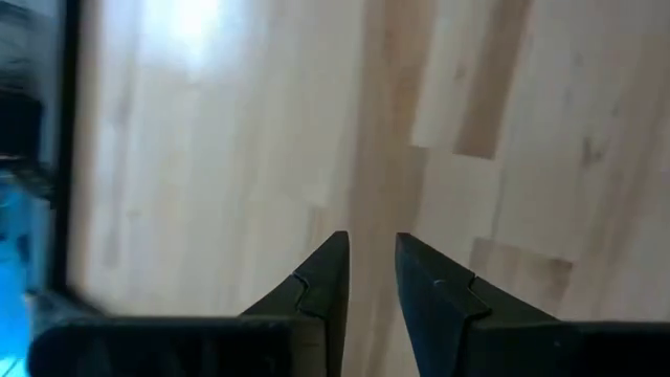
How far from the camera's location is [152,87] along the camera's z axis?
296 mm

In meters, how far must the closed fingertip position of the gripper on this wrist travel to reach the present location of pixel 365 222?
0.094

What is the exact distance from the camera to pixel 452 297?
6.4cm

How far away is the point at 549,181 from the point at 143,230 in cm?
31.8

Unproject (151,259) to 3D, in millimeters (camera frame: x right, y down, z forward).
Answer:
(-169, 61, 305)

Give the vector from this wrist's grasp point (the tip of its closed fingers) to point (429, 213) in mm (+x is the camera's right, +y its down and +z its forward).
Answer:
(40, -7, 75)

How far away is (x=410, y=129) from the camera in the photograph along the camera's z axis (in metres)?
0.188

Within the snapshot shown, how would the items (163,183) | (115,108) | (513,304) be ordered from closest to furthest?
(513,304) → (163,183) → (115,108)

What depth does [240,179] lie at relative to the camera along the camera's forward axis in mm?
250

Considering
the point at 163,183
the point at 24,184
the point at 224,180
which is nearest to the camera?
the point at 224,180

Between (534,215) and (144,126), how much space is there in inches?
12.22

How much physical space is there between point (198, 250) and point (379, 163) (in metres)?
0.170

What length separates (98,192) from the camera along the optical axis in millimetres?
343

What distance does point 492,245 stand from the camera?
0.557 ft

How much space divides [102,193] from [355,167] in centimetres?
28.5

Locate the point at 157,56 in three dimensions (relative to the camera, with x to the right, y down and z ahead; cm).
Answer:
(-15.6, -11.7, 29.1)

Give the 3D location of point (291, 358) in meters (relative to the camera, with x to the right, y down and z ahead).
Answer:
(-0.005, 0.018, 0.036)

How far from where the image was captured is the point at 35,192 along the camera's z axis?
0.355 meters

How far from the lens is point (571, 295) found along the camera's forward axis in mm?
155

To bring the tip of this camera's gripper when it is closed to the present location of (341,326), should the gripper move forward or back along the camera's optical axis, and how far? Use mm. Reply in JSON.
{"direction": "back", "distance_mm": 24}

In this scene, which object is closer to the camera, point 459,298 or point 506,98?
point 459,298

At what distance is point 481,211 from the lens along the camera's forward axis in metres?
0.172

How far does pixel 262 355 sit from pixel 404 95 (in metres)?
0.174

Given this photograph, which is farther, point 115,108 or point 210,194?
point 115,108

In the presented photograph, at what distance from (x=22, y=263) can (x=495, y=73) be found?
127.40 inches

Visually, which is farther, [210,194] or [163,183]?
[163,183]

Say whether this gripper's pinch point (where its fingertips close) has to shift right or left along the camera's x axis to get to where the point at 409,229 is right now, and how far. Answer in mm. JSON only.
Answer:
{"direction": "right", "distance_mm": 31}
